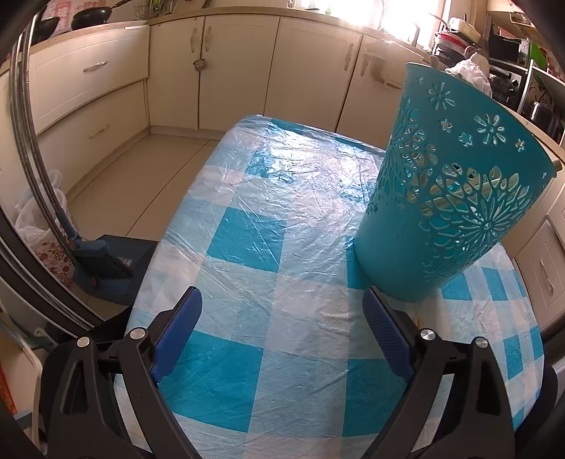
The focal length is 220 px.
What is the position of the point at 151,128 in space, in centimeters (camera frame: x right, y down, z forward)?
(-81.8, -63.8, 108.9)

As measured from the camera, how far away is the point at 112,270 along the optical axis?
0.371 metres

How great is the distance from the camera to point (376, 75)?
0.704 meters

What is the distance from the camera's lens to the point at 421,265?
12.4 centimetres

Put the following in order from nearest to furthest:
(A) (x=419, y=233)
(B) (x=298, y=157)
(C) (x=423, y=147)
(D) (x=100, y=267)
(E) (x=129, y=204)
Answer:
(C) (x=423, y=147) → (A) (x=419, y=233) → (B) (x=298, y=157) → (D) (x=100, y=267) → (E) (x=129, y=204)

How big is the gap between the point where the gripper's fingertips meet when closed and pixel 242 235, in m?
0.061

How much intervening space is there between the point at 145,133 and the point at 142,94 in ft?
0.893

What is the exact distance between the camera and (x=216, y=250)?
0.520ft

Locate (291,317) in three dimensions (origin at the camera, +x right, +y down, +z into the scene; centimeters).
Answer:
(0.7, 5.7, 13.4)

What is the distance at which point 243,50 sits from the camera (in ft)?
2.419

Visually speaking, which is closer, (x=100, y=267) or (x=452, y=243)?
(x=452, y=243)

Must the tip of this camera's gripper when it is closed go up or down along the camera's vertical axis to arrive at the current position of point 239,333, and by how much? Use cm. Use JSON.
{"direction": "down", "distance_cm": 2.9}

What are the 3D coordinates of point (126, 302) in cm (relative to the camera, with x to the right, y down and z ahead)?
(-42.9, 20.4, 46.7)

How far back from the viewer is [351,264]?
0.174m

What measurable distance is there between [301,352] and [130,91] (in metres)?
1.321

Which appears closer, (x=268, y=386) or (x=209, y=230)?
(x=268, y=386)

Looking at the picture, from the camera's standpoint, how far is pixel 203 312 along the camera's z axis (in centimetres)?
12.4

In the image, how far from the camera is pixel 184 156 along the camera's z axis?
0.994 meters

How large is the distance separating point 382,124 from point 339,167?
853 millimetres

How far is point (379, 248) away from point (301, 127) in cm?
26.7

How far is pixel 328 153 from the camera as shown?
30.0cm

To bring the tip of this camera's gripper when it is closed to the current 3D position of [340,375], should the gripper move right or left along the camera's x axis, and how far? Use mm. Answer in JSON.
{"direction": "right", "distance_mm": 38}

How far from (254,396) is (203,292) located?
2.93 inches

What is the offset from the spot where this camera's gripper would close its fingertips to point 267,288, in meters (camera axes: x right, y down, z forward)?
(-0.009, 0.006, 0.015)

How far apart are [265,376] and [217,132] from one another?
121.9 cm

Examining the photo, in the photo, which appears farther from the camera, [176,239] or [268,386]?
[176,239]

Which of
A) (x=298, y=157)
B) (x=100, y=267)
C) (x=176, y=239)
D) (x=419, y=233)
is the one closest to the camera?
(x=419, y=233)
